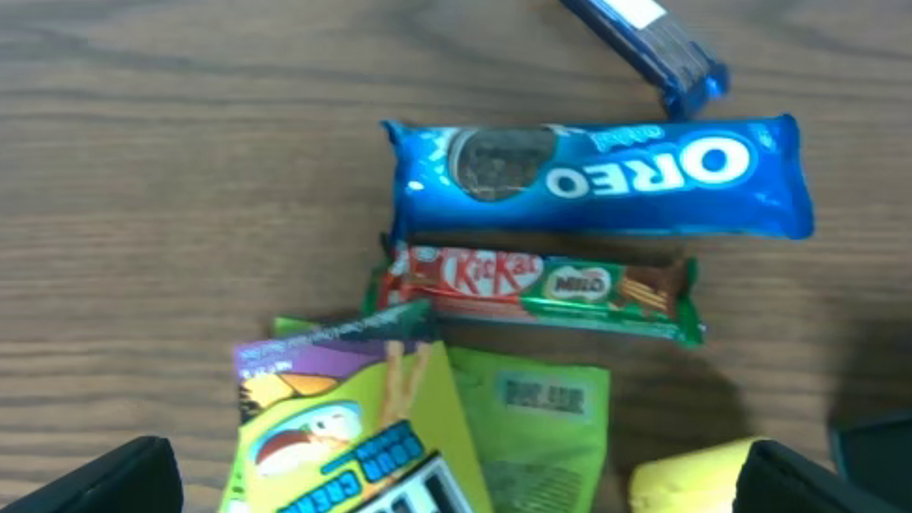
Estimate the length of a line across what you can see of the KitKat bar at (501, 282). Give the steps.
Actual size ≈ 13.0 cm
Opposite edges: (378, 269), (689, 302)
Size in pixels = √((689 - 378)² + (302 - 269)²) = 313 px
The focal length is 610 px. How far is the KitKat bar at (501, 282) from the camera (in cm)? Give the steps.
Depth = focal length · actual size / size in pixels = 610 · 13.0 / 313 = 25.3 cm
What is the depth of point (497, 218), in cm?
26.0
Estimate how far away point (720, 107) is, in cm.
30.4
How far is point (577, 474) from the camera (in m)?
0.232
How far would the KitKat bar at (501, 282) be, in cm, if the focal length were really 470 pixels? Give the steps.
Depth = focal length · actual size / size in pixels = 470 · 13.0 / 313 = 19.5 cm
